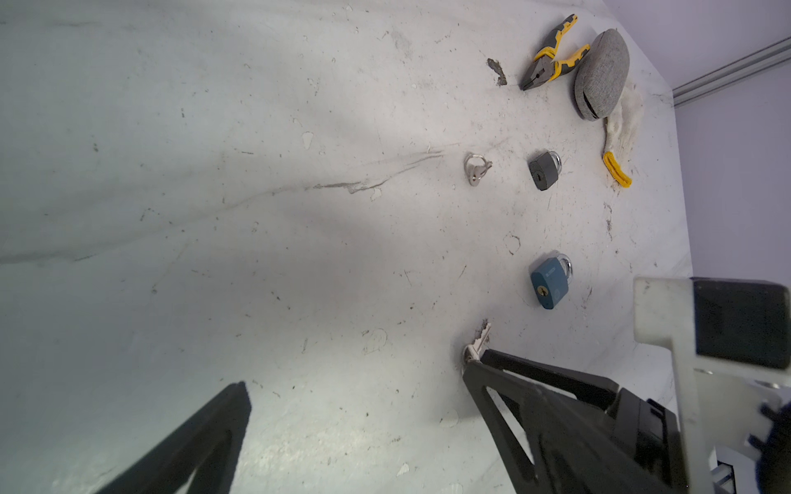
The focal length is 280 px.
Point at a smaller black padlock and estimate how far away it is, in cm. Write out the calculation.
Location: (545, 167)
Endpoints: (540, 155), (554, 183)
Size in pixels = sqrt((554 - 540)^2 + (183 - 155)^2) = 31 px
Real size: about 3.1 cm
Depth = focal length * real size / size in pixels = 280 * 3.1 / 31 = 28.0 cm
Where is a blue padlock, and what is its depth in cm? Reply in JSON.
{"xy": [550, 278], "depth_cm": 26.9}
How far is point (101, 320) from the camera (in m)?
0.120
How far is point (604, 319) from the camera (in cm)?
34.3
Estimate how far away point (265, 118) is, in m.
0.165
